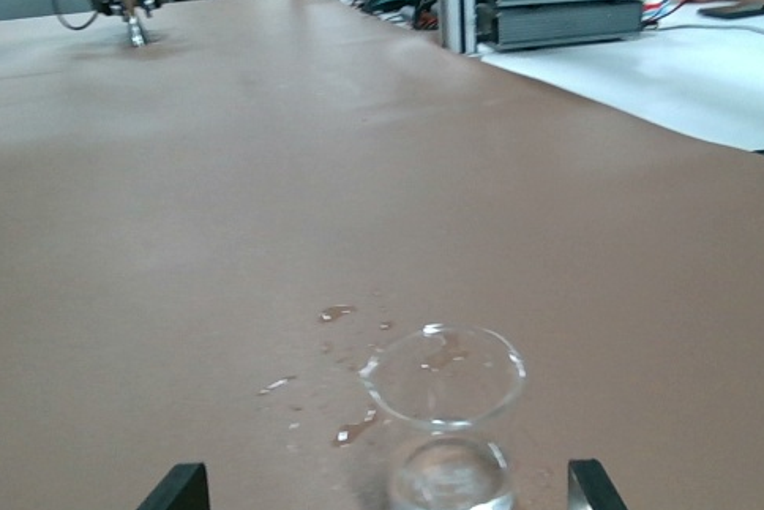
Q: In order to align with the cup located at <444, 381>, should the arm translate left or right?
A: Right.
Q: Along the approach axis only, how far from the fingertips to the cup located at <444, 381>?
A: About 0.117 metres.
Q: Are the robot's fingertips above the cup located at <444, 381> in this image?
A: No.
